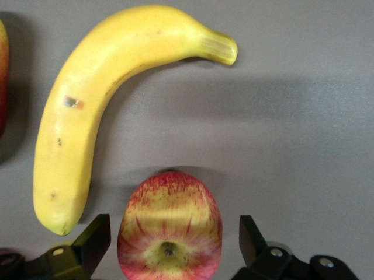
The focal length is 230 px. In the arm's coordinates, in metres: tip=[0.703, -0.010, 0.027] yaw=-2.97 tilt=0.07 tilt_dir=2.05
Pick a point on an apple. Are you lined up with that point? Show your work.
Apple: at (169, 228)
Spot straight below the gripper: (174, 228)
Gap right in the image ≈ -0.001 m
Gap up in the image ≈ 0.020 m
Image right, in the arm's axes = (cos(yaw), sin(yaw)) = (cos(-2.97), sin(-2.97)) = (-0.985, -0.171)
Image up, in the arm's axes = (-sin(yaw), cos(yaw)) = (0.171, -0.985)
Move = gap right × image right + gap up × image up = -0.001 × (-0.985, -0.171) + 0.020 × (0.171, -0.985) = (0.004, -0.020) m
Goal = tip + move = (0.703, -0.010) + (0.004, -0.020) = (0.707, -0.030) m
Distance to move = √(0.004² + (-0.020)²) = 0.02040 m
Lined up (within 0.02 m)? 0.02040 ≥ 0.02, so no
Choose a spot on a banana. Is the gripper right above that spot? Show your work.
Banana: at (99, 99)
Spot straight below the gripper: (174, 228)
Gap right in the image ≈ -0.045 m
Gap up in the image ≈ 0.093 m
Image right, in the arm's axes = (cos(yaw), sin(yaw)) = (cos(-2.97), sin(-2.97)) = (-0.985, -0.171)
Image up, in the arm's axes = (-sin(yaw), cos(yaw)) = (0.171, -0.985)
Move = gap right × image right + gap up × image up = -0.045 × (-0.985, -0.171) + 0.093 × (0.171, -0.985) = (0.060, -0.084) m
Goal = tip + move = (0.703, -0.010) + (0.060, -0.084) = (0.763, -0.094) m
Distance to move = √(0.060² + (-0.084)²) = 0.103 m
Lined up (within 0.02 m)? 0.103 ≥ 0.02, so no
